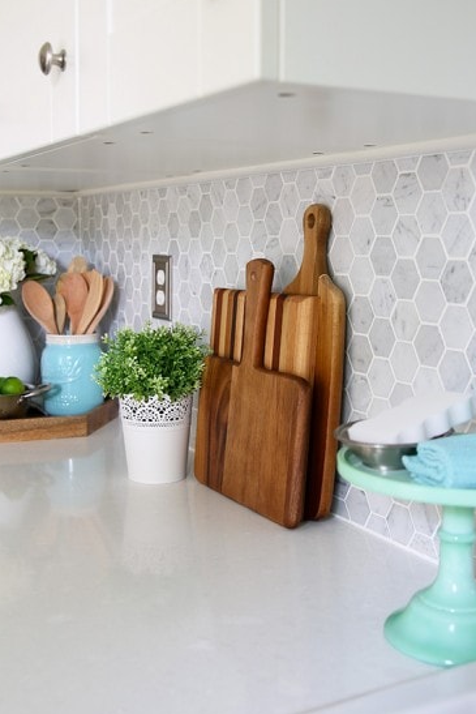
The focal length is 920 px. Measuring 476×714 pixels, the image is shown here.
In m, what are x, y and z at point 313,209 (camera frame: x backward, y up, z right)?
(-1.30, 0.21, 0.11)

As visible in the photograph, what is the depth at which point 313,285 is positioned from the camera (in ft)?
4.24

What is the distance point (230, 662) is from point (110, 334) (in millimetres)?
1298

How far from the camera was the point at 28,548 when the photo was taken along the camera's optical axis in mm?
1208

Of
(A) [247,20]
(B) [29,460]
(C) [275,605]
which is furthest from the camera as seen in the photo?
(B) [29,460]

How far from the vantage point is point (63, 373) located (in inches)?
75.6

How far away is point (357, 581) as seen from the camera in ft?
3.61

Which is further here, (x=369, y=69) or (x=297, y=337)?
(x=297, y=337)

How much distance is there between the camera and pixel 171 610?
102 cm

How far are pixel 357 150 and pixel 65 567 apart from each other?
651 millimetres

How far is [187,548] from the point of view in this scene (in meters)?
1.20

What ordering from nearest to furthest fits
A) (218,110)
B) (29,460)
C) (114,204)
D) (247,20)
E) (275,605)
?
(247,20)
(218,110)
(275,605)
(29,460)
(114,204)

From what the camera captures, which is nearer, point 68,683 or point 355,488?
point 68,683

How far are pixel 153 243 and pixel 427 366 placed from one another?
871 millimetres

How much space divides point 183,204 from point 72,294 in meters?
0.42

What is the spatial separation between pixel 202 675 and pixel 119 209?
1.33 meters

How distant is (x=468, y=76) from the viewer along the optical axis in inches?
30.5

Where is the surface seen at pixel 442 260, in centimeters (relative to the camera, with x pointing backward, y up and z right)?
(-111, 12, 25)

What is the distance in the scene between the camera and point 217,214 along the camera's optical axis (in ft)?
5.30

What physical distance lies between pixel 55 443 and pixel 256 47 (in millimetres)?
1255

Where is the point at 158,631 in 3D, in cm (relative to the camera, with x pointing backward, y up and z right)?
(-97, -29, -8)

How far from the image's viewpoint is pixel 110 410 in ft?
6.43

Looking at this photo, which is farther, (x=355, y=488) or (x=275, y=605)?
(x=355, y=488)
